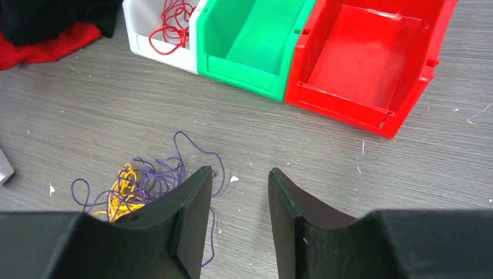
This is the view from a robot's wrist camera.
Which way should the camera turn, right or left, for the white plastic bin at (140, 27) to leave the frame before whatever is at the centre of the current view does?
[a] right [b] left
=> a
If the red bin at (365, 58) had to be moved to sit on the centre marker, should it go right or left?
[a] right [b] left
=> b
